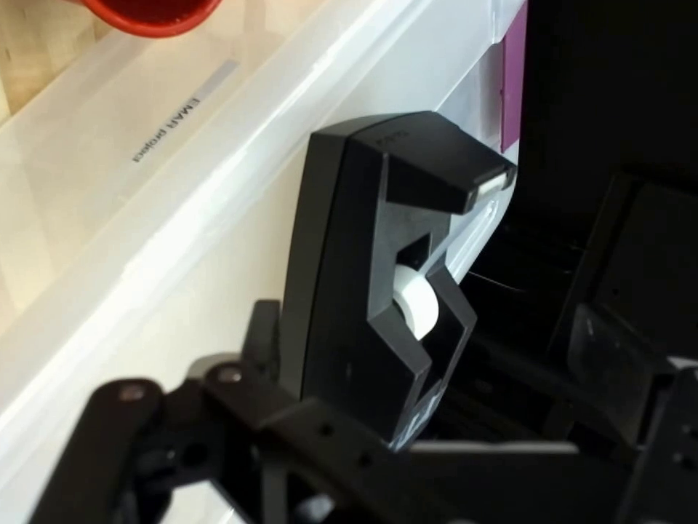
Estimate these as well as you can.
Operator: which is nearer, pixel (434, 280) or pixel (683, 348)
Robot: pixel (434, 280)
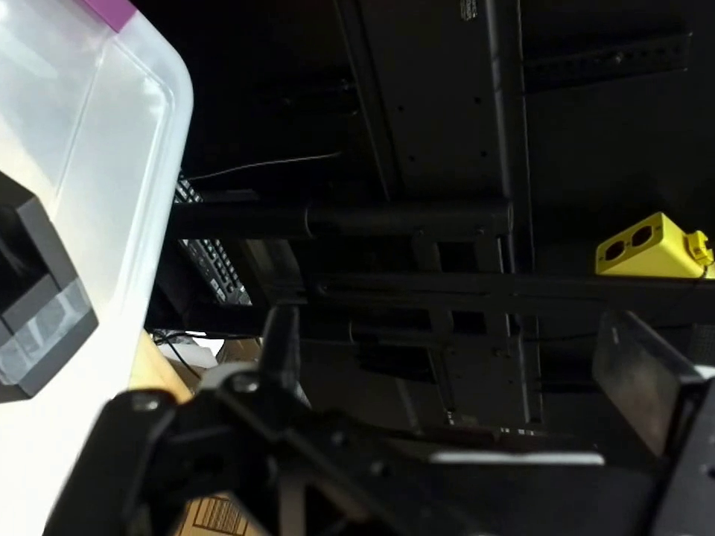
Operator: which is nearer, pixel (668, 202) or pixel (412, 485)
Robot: pixel (412, 485)
